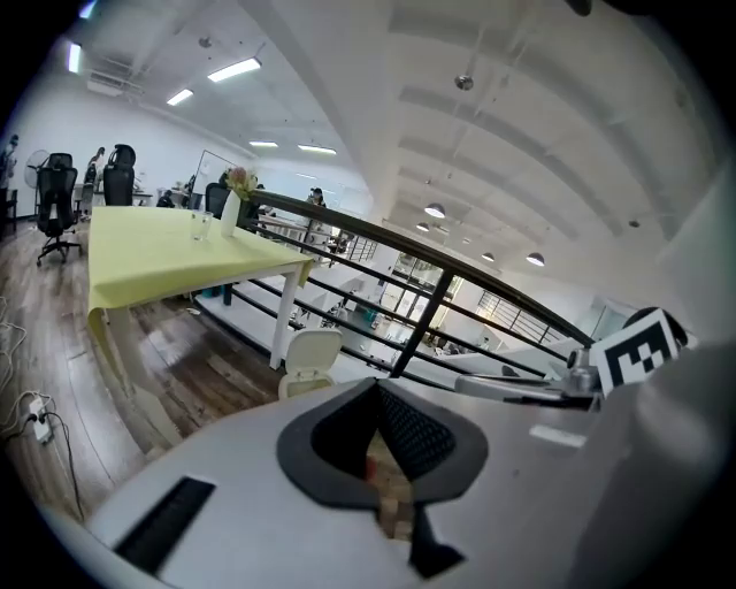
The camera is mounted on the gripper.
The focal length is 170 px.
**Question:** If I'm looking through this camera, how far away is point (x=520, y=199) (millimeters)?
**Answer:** Its depth is about 3279 millimeters.

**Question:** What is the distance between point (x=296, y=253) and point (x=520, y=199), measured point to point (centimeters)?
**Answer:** They're about 535.8 centimeters apart.

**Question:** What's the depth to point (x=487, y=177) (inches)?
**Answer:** About 129.1 inches.

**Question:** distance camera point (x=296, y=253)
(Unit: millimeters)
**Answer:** That's 800 millimeters.

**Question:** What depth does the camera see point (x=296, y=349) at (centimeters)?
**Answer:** The depth is 52.5 centimeters.

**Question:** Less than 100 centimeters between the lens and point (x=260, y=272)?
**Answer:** yes

